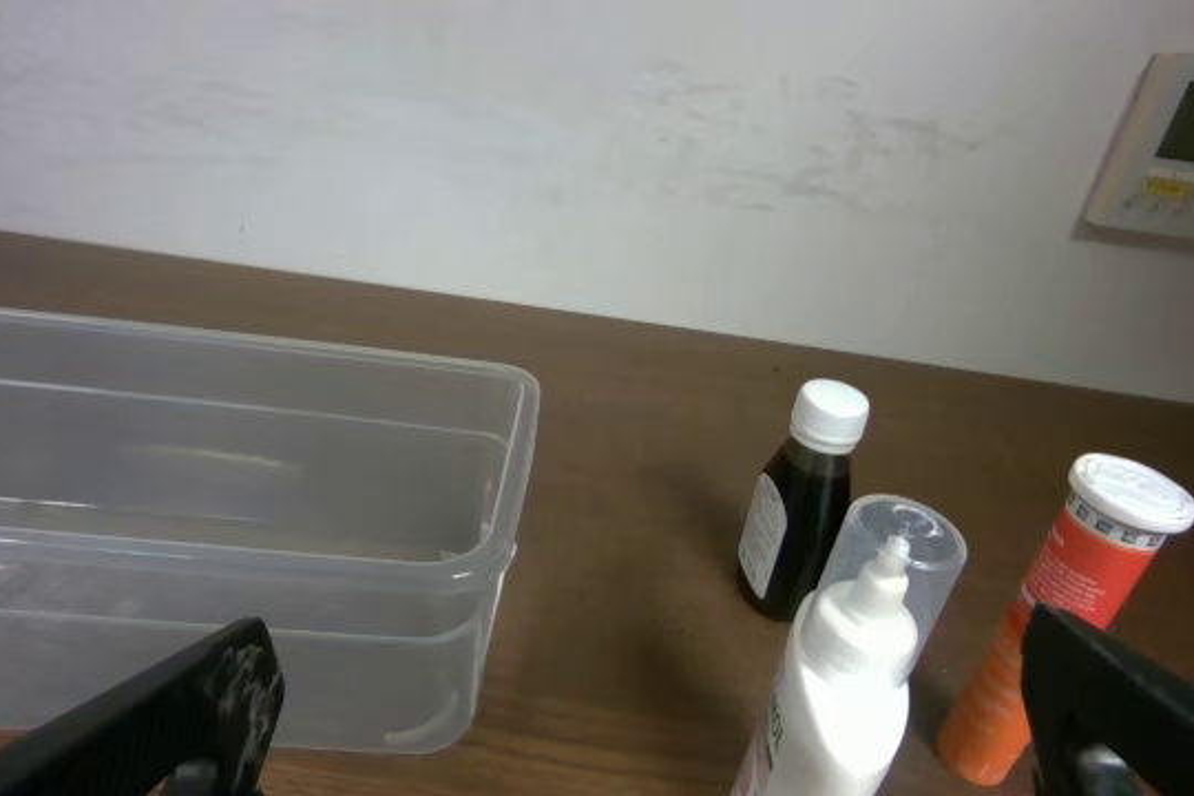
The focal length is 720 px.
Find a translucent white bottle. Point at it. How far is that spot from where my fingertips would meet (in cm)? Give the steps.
Where the fingertips would meet: pixel (619, 658), depth ≈ 9.5 cm
Translucent white bottle: pixel (828, 739), depth ≈ 17.3 cm
Ahead = object depth − fingertip depth = 17.3 − 9.5 = 7.8 cm
Right of the fingertips ≈ 5.0 cm
Down from the fingertips ≈ 4.9 cm
Straight-line distance = √(ahead² + right² + down²) = √(7.8² + 5.0² + 4.9²) = 10.5 cm
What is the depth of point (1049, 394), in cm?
60.2
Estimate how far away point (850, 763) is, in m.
0.171
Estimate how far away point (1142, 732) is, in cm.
6.7
